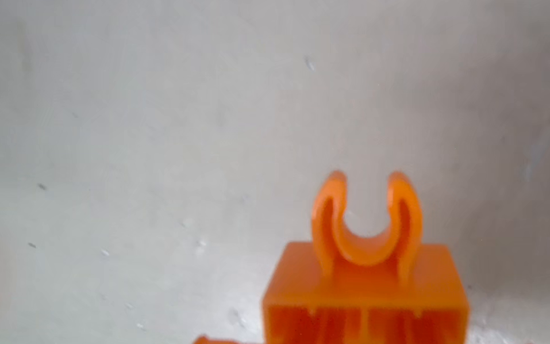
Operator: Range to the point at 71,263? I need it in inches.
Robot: ~8.3 in
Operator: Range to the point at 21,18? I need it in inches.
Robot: ~8.3 in
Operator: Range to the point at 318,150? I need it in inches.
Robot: ~6.2 in
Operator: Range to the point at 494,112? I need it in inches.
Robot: ~5.1 in
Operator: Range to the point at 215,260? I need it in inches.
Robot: ~7.1 in
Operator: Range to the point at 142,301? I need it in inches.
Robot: ~7.7 in
